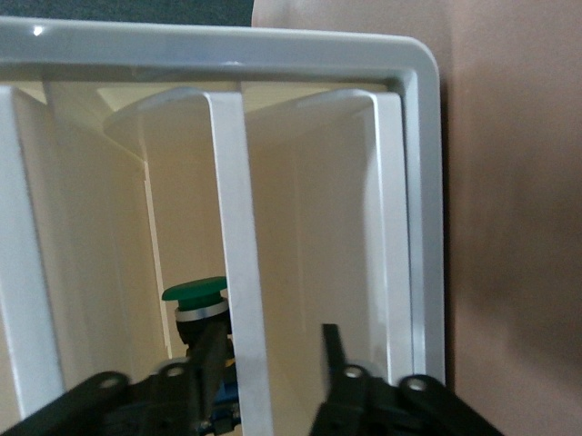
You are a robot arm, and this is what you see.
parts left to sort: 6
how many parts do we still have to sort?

6 parts

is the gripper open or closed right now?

It's open, with a clear gap between the two black fingers.

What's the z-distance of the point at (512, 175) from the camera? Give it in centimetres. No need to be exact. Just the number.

12

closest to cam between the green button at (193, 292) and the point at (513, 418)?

point at (513, 418)

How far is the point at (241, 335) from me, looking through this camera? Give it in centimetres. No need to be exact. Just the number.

13

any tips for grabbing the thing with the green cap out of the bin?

Line the fingers up on either side of its body, keep clear of the white divider, and lift it straight out without pressing on the green top.

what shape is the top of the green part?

It's round and flat, like a disc.

